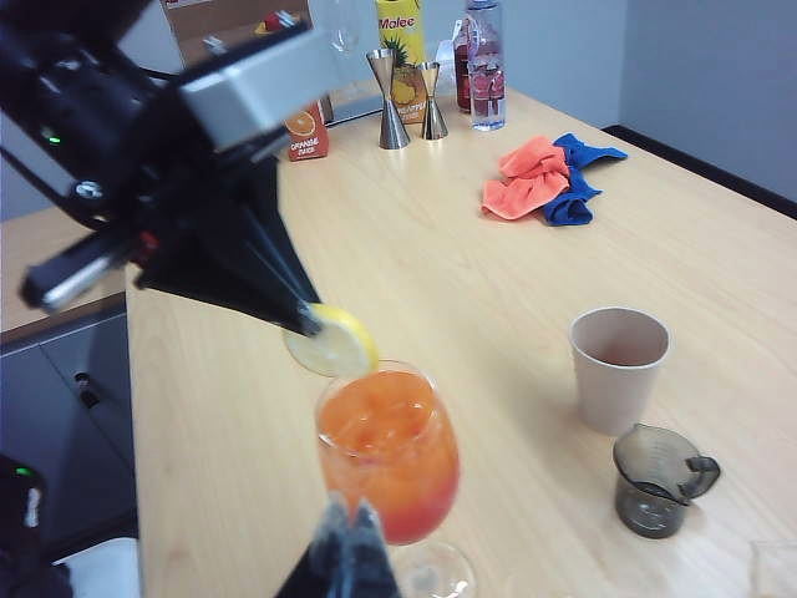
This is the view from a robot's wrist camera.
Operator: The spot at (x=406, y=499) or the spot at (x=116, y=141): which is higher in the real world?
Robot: The spot at (x=116, y=141).
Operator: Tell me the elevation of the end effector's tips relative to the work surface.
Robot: 333 millimetres.
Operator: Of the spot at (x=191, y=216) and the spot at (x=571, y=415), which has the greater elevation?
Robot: The spot at (x=191, y=216).
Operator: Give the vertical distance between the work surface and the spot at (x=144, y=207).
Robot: 322 millimetres.
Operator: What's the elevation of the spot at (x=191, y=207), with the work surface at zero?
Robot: 317 millimetres.
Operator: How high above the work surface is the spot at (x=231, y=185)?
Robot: 312 millimetres.
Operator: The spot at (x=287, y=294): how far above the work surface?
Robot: 262 millimetres.
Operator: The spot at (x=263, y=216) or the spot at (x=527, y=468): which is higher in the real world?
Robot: The spot at (x=263, y=216).
